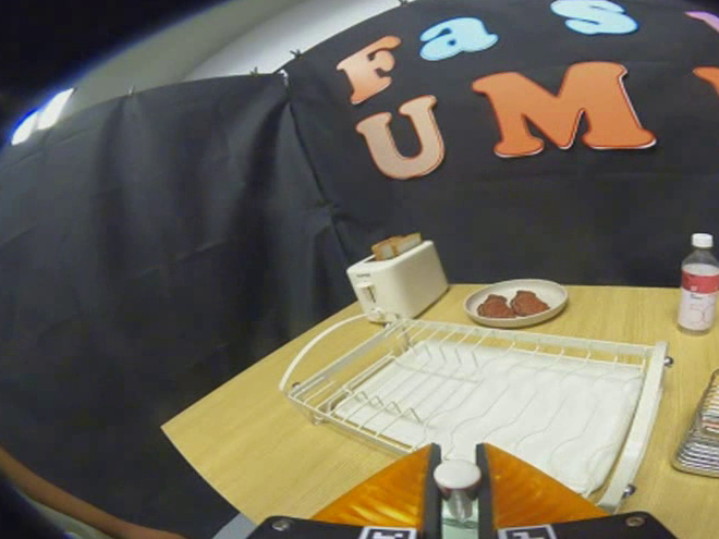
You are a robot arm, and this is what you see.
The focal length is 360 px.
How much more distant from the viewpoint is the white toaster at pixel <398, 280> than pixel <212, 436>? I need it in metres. 0.156 m
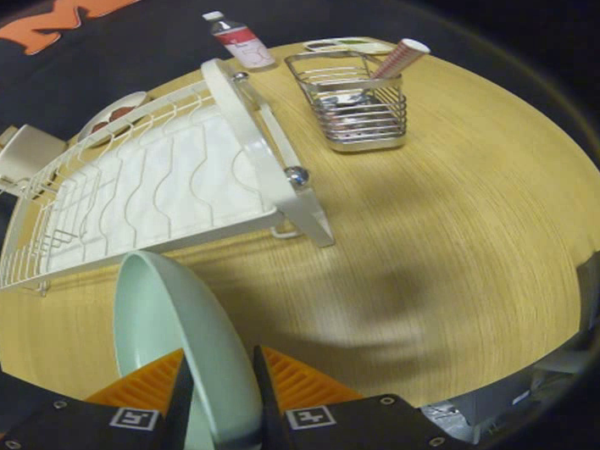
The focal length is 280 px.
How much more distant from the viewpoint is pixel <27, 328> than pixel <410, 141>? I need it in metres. 0.036 m
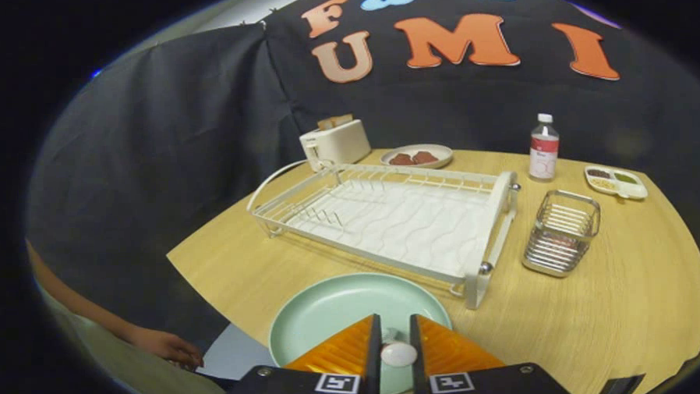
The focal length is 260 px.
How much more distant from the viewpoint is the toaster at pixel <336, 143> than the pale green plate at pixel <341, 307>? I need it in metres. 0.432 m
